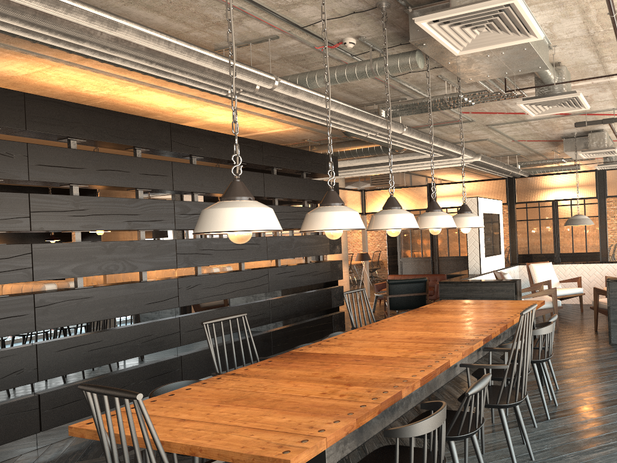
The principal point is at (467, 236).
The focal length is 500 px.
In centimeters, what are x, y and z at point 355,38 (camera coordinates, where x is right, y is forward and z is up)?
(-90, 399, 158)

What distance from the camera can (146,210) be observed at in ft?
15.4

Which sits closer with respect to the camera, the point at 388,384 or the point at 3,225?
the point at 388,384

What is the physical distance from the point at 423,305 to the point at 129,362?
4.79 m

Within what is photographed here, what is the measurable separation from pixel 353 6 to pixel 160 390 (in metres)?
2.68

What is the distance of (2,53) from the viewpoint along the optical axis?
3.96m

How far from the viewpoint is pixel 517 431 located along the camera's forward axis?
3766 mm

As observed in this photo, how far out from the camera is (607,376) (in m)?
5.05

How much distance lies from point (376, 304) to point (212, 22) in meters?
8.33

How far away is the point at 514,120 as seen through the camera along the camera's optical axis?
7.19 m

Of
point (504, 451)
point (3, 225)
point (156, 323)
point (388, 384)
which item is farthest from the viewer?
point (156, 323)

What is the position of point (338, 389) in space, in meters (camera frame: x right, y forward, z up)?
(-0.62, 2.40, -0.73)

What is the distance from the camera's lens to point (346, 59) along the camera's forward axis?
175 inches

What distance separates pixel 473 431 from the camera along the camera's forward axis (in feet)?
8.59

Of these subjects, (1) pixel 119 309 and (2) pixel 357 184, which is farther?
(2) pixel 357 184

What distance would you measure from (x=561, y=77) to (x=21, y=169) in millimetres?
4485

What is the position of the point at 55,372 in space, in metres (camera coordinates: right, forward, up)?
(-3.24, 3.95, -1.07)

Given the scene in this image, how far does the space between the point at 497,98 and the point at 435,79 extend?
2.25ft

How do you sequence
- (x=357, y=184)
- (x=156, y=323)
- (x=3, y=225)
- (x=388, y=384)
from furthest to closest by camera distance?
(x=357, y=184), (x=156, y=323), (x=3, y=225), (x=388, y=384)

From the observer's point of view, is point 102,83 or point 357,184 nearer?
point 102,83

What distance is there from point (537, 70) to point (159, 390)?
355cm

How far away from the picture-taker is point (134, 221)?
4.58 metres

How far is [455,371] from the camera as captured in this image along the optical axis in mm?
3045
